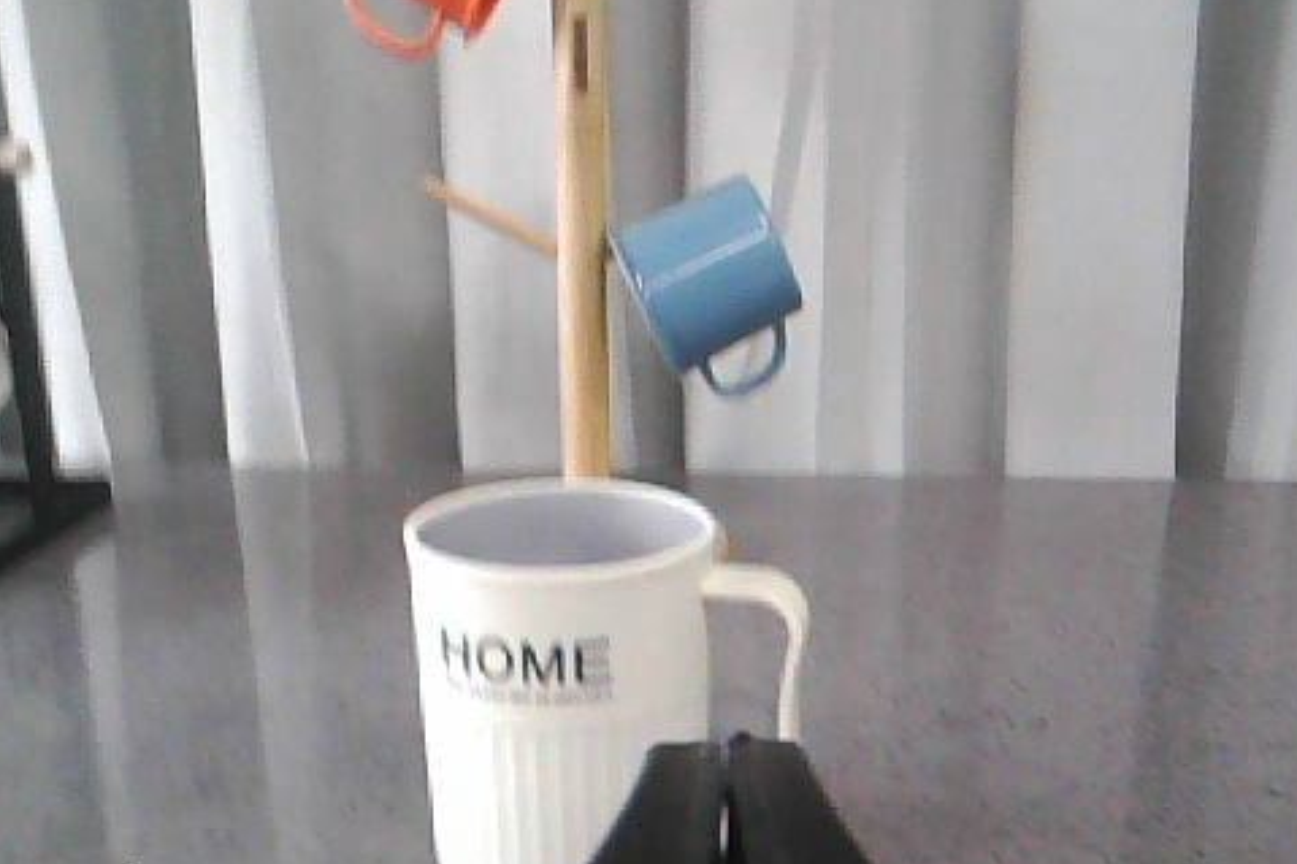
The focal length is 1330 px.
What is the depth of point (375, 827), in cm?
39.2
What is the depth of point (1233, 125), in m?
0.70
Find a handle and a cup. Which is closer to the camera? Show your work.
Handle: pixel (762, 586), depth ≈ 34.7 cm
Cup: pixel (708, 269), depth ≈ 56.7 cm
Compare the depths: 34.7 < 56.7
Closer to the camera: handle
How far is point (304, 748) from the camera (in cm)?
43.6
